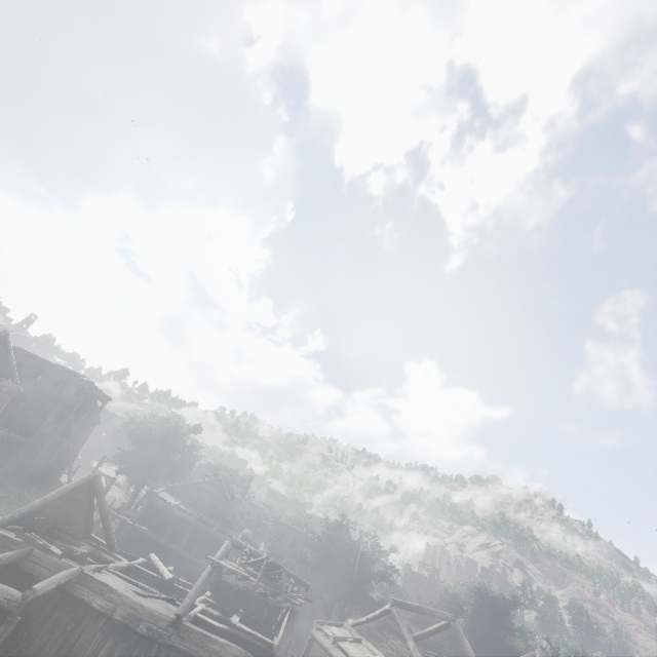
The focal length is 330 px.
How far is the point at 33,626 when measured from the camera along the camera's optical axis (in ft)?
41.1

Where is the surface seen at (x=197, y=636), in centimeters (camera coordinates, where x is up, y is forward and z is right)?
(-1226, 1305, -520)

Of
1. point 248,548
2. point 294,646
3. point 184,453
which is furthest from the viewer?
point 184,453

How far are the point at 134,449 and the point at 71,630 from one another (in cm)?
3098

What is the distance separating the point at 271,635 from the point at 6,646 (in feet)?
38.6

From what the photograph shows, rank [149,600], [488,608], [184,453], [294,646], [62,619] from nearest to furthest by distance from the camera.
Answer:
[62,619], [149,600], [294,646], [488,608], [184,453]

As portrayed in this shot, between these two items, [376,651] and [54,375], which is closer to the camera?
[376,651]

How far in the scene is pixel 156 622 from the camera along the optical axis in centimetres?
1315

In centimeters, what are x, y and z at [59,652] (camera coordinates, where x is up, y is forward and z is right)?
(-1212, 1230, -1009)

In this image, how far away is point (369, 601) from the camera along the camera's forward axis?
3181 cm

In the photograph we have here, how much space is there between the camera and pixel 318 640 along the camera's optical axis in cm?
2094

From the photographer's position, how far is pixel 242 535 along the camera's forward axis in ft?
103

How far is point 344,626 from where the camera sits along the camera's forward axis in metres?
22.7

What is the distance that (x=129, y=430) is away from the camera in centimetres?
4006

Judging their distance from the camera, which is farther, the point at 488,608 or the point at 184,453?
the point at 184,453

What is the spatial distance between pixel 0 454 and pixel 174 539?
17.8 meters

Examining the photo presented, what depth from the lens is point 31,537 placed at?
14.2 meters

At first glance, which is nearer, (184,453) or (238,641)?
(238,641)

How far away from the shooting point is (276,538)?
3884cm

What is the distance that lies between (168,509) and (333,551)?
1684 centimetres

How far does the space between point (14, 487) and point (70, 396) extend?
8.12m

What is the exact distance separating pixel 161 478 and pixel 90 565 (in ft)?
81.7

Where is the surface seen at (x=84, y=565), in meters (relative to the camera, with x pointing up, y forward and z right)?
(-10.58, 14.69, -10.90)
